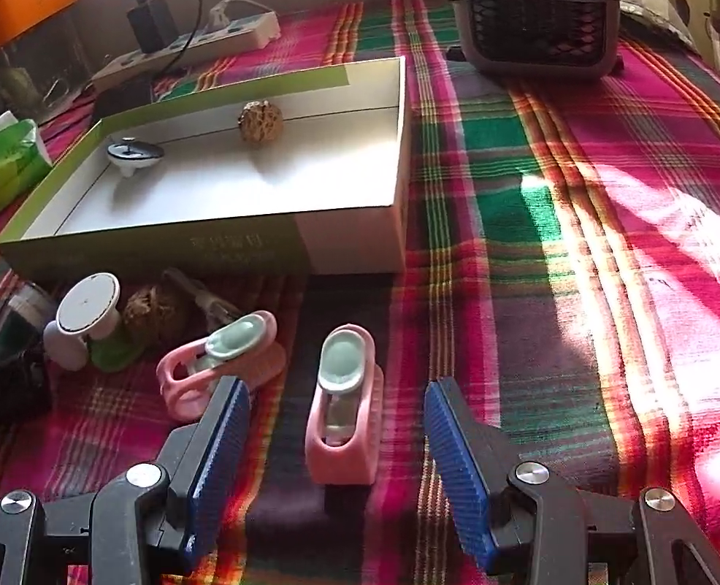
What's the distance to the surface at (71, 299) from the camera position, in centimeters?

16.5

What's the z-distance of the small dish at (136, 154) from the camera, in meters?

0.270

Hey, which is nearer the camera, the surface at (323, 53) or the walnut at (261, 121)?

walnut at (261, 121)

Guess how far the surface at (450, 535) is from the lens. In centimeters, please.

11.2

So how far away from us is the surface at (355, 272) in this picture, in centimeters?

18.3

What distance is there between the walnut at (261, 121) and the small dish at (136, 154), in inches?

3.8

